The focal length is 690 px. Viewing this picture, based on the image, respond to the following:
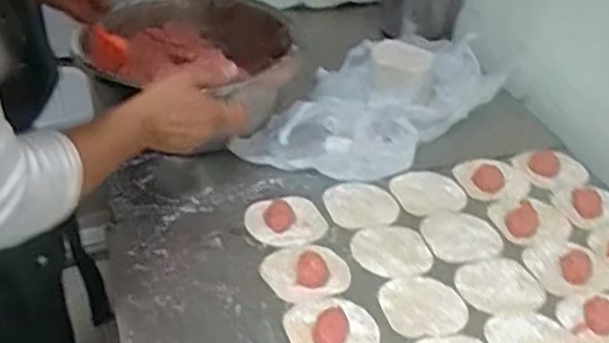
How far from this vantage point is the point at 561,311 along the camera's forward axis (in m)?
0.695

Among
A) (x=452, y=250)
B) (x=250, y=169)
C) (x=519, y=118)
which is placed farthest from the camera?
(x=519, y=118)

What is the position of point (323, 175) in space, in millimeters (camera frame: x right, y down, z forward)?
(23, 5, 843)

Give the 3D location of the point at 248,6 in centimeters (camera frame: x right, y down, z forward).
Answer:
(-8.0, -23.8, 98.9)

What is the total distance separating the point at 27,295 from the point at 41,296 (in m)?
0.017

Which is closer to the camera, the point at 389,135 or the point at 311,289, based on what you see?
the point at 311,289

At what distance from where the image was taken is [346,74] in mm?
1020

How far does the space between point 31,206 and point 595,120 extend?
86.0cm

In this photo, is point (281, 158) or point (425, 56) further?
point (425, 56)

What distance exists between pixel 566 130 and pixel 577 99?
50 millimetres

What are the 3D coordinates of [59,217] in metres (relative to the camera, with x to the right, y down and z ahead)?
(-0.207, 0.039, 0.582)

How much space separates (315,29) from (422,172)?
42.3cm

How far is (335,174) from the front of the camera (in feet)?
2.761

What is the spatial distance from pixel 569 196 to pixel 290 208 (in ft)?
1.132

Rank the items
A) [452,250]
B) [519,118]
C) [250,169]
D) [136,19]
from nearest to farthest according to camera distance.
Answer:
[452,250] < [250,169] < [136,19] < [519,118]

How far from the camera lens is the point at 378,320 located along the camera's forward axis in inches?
26.97

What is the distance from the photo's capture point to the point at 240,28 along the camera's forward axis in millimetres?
1012

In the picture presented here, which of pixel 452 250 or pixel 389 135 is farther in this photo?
pixel 389 135

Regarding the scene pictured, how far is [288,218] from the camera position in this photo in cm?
77.6

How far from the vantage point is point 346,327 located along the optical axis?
66.2 centimetres

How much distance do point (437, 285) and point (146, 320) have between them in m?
0.296

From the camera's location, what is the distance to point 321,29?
3.888ft

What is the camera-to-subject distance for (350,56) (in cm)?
103.3
